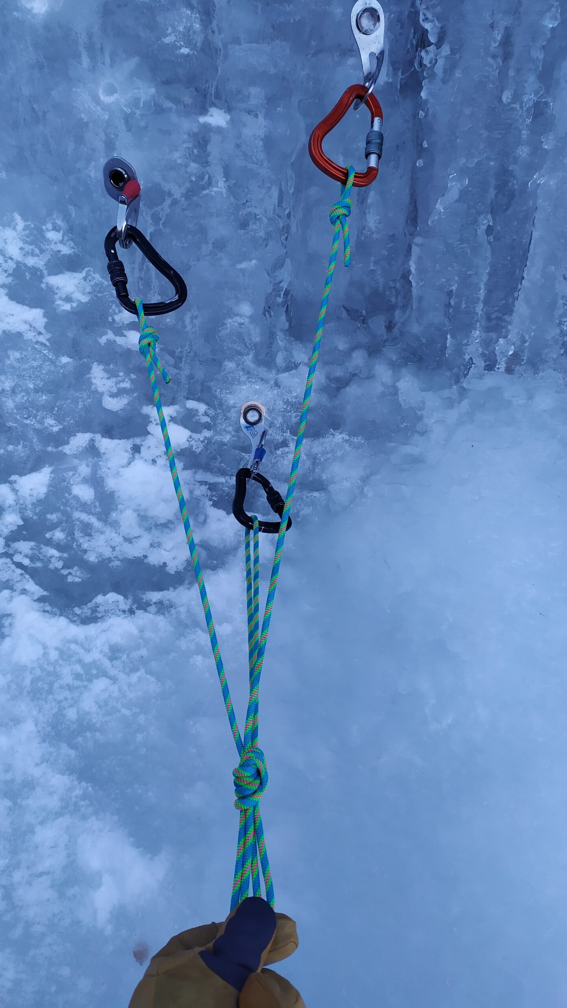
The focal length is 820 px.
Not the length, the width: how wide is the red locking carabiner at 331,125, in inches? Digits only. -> 3.2
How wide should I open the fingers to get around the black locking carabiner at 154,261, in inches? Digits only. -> 2.6
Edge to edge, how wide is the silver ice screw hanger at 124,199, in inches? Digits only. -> 1.4
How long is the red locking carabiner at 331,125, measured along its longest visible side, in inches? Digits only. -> 4.6
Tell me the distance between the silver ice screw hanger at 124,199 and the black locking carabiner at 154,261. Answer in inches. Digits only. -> 3.1
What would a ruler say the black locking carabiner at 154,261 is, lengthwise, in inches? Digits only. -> 4.5
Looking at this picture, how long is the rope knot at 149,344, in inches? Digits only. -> 3.9
